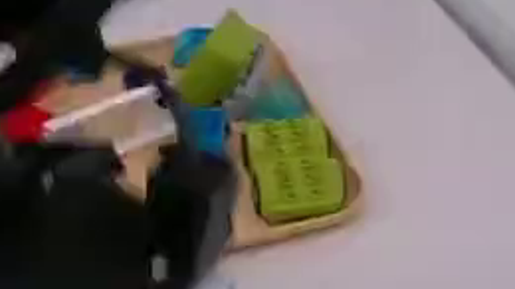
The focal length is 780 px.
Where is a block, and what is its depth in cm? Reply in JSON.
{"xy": [222, 60], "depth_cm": 57.6}
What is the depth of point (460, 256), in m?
0.50
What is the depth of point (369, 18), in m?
0.73
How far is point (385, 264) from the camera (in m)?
0.50
